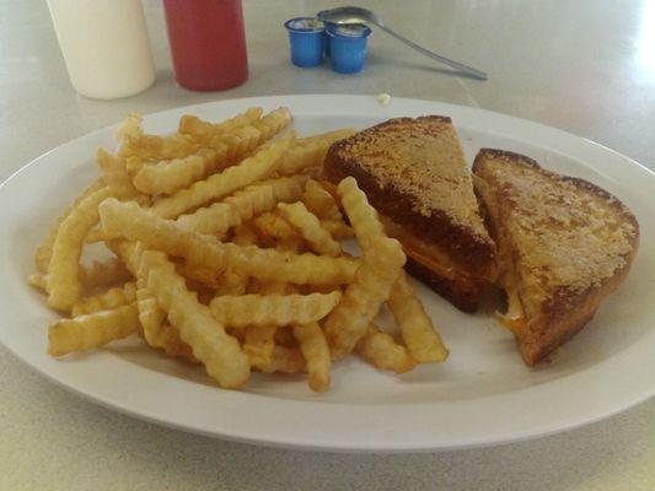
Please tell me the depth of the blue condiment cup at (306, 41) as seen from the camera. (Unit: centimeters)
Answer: 59cm.
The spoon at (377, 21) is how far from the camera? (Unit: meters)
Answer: The camera is 0.64m from the spoon at (377, 21).
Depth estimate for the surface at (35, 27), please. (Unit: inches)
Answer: 28in.
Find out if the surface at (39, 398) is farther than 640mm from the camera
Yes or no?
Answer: No
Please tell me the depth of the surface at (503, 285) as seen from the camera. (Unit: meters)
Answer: It's 0.37m away.
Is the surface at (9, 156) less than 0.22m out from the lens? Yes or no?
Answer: No
